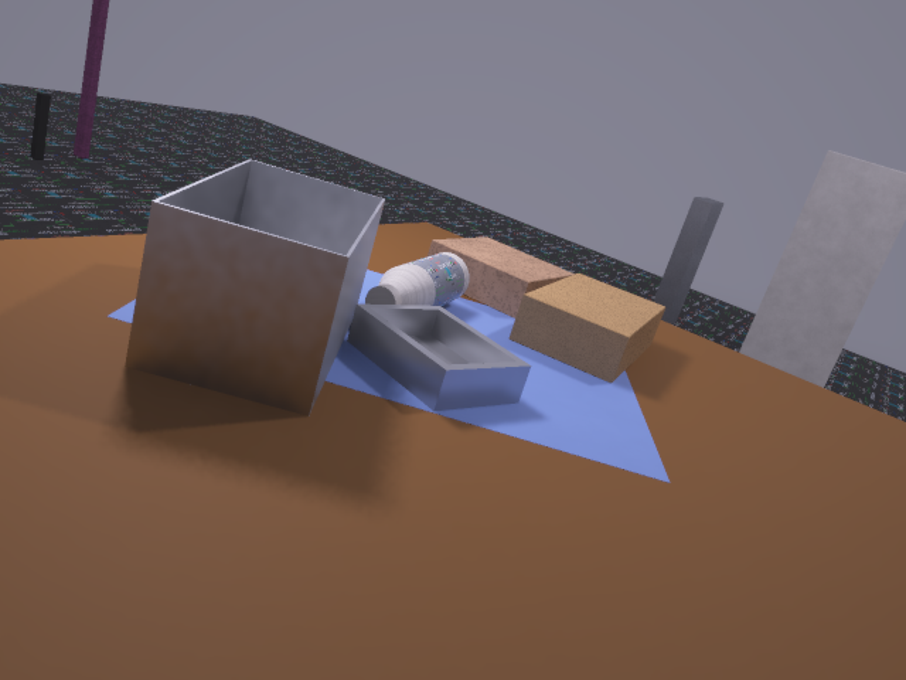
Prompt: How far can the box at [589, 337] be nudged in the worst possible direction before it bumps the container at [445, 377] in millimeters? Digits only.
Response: 103

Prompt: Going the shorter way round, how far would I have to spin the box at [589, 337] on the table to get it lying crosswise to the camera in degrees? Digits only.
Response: 64

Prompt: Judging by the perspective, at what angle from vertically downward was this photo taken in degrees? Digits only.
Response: 71

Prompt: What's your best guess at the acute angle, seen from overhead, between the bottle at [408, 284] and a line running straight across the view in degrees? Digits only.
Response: 69

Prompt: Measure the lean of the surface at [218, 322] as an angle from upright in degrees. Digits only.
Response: 0

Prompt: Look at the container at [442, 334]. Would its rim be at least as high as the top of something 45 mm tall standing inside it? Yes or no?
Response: No.

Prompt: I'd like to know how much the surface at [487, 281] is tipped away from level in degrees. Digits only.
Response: 90

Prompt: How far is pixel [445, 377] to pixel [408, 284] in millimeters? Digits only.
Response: 168

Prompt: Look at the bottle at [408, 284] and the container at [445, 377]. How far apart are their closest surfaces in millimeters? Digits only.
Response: 9

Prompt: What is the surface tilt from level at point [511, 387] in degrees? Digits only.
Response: 90

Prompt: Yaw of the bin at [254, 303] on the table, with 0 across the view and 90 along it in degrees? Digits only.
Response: 89

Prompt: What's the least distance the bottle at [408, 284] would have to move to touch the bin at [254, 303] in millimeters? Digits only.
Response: 6

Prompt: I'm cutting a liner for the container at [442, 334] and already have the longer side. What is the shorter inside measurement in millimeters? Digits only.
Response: 75

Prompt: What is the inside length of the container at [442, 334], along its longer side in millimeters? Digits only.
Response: 105

